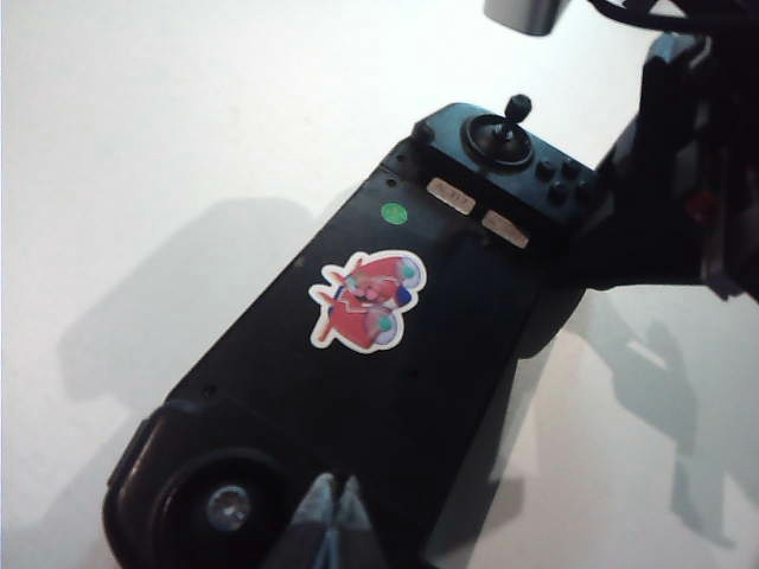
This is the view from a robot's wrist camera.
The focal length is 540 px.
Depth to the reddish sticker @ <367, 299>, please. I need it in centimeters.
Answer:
17.1
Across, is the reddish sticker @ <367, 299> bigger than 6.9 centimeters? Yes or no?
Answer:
No
